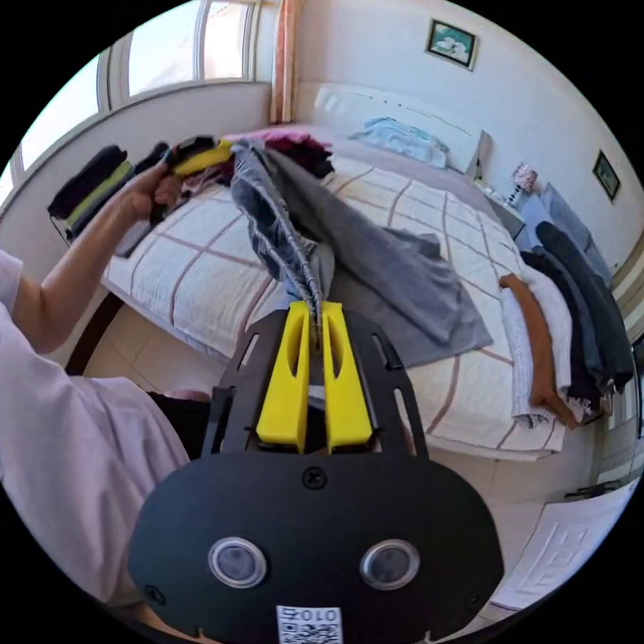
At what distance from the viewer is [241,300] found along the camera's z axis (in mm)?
408

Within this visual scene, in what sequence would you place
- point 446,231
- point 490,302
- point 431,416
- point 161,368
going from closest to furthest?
point 431,416
point 490,302
point 446,231
point 161,368

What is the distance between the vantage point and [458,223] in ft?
2.350

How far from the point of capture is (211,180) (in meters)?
0.664

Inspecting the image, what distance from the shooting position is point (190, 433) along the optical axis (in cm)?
30.3

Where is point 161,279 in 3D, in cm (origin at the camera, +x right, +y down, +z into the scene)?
(-44.3, -12.0, 43.3)

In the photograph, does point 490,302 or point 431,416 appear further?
point 490,302

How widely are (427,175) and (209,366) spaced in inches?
75.64

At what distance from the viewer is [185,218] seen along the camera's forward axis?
21.30 inches

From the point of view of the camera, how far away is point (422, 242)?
1.626 ft

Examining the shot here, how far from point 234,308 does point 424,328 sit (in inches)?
16.28

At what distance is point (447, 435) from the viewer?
0.349 metres

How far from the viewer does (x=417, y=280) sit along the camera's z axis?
1.401 feet

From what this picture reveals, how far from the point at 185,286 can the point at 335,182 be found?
28.68 inches

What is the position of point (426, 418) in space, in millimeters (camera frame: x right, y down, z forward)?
(219, 199, 349)

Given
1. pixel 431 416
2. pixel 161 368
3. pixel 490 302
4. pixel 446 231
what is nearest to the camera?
pixel 431 416

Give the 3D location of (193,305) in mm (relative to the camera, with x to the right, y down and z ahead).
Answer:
(-307, -42, 415)

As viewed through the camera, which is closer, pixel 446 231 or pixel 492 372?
pixel 492 372

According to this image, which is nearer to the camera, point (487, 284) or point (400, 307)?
point (400, 307)

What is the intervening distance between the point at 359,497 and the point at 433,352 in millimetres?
406

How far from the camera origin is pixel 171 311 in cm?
43.3

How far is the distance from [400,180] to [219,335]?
1.170m

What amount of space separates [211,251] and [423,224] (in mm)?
729
